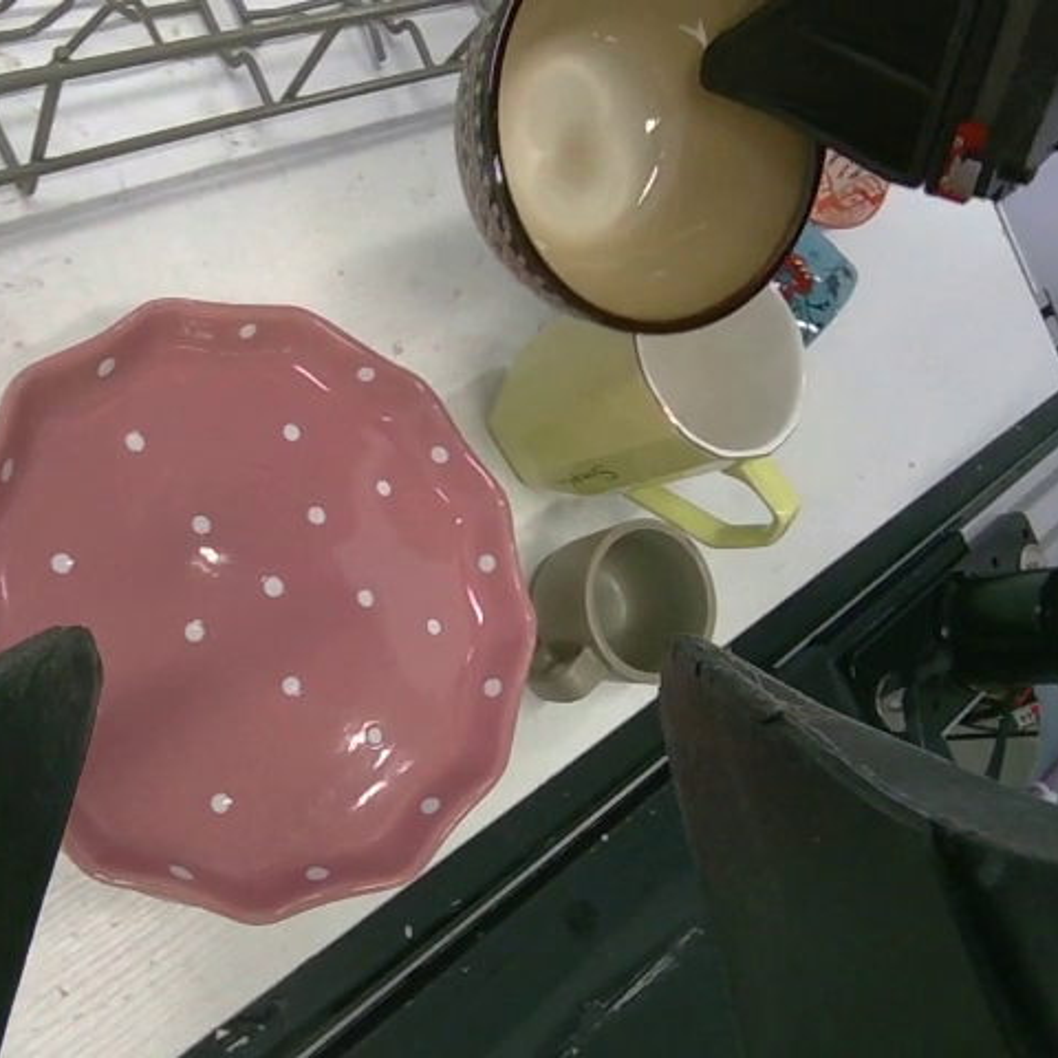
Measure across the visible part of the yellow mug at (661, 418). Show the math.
Real size ≈ 12.0 cm
Edges: (490, 418), (796, 418)
Size in the image = 796 - 490 = 306 px
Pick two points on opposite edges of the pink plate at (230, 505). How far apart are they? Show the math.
Real size ≈ 19.3 cm
Edges: (79, 346), (413, 876)
Size in the image = √((413 - 79)² + (876 - 346)²) = 626 px
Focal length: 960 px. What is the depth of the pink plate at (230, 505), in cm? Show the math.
Distance = focal length · real size / size in the image = 960 · 19.3 / 626 = 29.6 cm
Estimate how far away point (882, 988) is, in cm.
7.9
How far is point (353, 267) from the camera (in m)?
0.404
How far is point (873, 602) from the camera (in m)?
0.525
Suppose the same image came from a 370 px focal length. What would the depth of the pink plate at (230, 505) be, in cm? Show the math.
Distance = focal length · real size / size in the image = 370 · 19.3 / 626 = 11.4 cm
